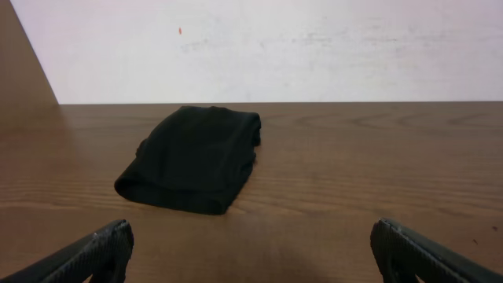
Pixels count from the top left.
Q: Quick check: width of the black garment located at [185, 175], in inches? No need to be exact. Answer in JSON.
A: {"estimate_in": 7}
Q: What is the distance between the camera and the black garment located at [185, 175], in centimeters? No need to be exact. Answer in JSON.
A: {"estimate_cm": 34}
